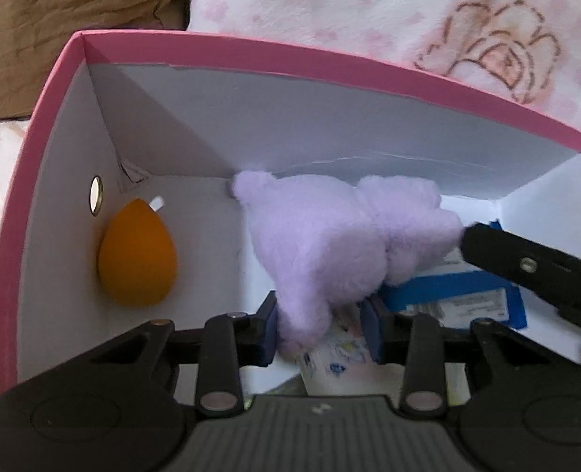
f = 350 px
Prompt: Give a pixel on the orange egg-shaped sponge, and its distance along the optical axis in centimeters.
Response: [137, 256], 14.9 centimeters

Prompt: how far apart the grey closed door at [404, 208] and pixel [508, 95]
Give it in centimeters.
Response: There isn't a grey closed door in this view.

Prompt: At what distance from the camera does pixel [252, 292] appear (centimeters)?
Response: 18.7 centimeters

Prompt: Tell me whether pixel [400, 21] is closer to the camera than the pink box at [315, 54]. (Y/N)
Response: N

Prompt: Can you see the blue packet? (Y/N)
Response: Y

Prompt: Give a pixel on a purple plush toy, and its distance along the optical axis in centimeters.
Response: [329, 237], 12.8 centimeters

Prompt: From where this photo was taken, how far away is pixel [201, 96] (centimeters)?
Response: 12.8 centimeters

